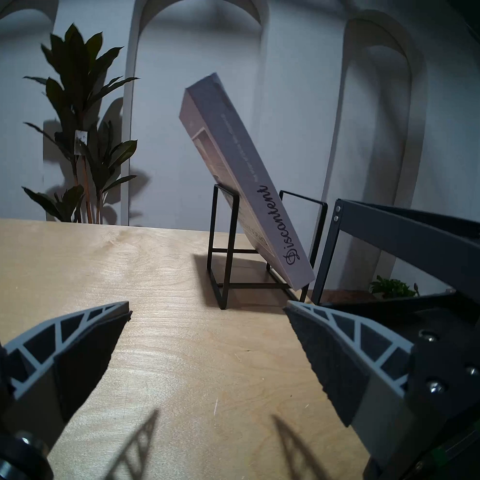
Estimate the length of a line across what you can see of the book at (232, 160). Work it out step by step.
True size ~ 23.9 cm
Endpoints: (192, 85), (300, 288)
Size in pixels = sqrt((300 - 192)**2 + (288 - 85)**2) = 230 px
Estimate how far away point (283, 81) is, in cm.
129.9
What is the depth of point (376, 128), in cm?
159.6
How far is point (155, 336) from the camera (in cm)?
23.2
